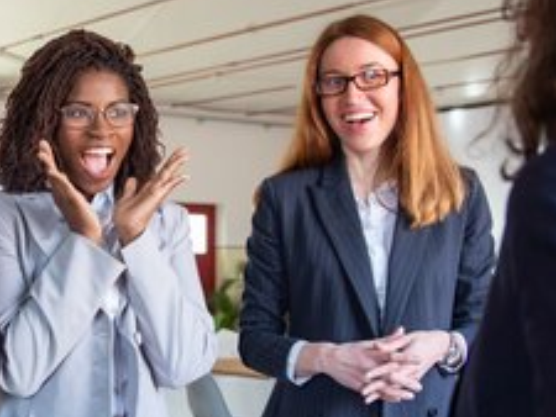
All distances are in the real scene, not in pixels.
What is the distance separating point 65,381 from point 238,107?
11883 mm

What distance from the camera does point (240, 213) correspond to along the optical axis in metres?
14.2

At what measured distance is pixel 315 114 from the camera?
8.03ft

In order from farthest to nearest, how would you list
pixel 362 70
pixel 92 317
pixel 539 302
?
pixel 362 70 > pixel 92 317 > pixel 539 302

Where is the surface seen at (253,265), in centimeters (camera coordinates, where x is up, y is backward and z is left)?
(-13, -245, 6)

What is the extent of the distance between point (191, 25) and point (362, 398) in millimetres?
7436

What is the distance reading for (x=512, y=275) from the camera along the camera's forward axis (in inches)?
39.9

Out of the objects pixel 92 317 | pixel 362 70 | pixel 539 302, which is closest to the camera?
pixel 539 302

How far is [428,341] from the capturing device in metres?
2.23

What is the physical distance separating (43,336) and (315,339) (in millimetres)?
677

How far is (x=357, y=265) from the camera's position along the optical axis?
2.34m

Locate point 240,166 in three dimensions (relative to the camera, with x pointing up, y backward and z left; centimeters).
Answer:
(53, -1429, 49)

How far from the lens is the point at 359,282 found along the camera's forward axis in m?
2.33

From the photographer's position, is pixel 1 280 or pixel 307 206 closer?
pixel 1 280

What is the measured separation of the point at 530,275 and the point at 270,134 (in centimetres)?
1368

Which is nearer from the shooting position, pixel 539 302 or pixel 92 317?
pixel 539 302

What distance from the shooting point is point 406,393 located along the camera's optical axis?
2210mm

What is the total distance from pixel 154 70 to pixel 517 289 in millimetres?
10444

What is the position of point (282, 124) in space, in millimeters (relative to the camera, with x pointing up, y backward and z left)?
(1086, -14628, -43)

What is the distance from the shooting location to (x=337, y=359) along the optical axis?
219 cm

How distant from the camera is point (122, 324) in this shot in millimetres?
2052

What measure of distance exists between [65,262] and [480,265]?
0.98m

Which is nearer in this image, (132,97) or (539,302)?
(539,302)
